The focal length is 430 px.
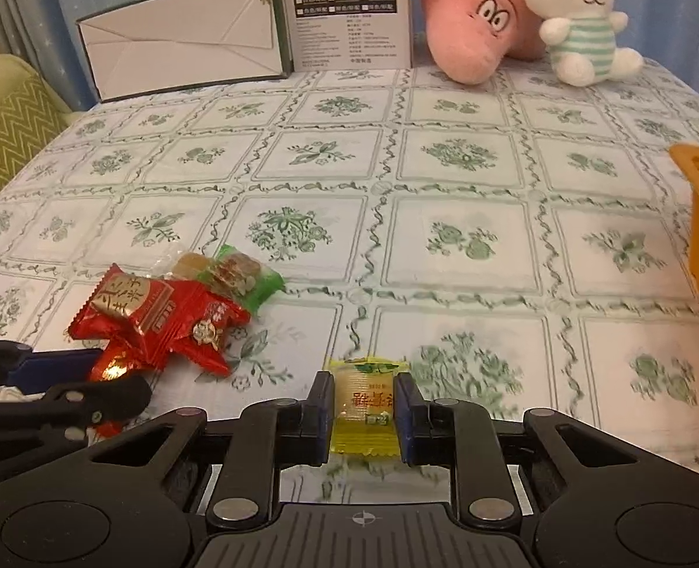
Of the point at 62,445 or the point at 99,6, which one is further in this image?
the point at 99,6

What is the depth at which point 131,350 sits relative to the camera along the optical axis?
18.7 centimetres

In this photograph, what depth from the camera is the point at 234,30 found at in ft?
1.345

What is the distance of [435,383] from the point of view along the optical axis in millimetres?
181

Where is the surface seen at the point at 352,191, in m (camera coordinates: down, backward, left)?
(-0.059, -0.280, -0.002)

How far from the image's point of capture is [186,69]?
447mm

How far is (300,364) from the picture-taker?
19.6 centimetres

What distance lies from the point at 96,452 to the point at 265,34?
1.498 ft

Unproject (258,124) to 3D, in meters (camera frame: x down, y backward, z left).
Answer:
(-0.141, -0.365, 0.082)

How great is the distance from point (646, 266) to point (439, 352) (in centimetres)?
13.7

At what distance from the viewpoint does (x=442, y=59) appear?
0.383 m

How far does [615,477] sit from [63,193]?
0.425 m

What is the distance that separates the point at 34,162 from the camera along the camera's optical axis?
39.4 centimetres

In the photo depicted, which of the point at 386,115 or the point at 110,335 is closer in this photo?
the point at 110,335

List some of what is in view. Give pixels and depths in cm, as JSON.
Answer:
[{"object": "yellow snack packet", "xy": [364, 400], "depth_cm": 13.0}]

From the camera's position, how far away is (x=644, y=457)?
6.2cm

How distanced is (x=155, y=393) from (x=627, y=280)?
25.1 centimetres

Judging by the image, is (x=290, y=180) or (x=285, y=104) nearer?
(x=290, y=180)
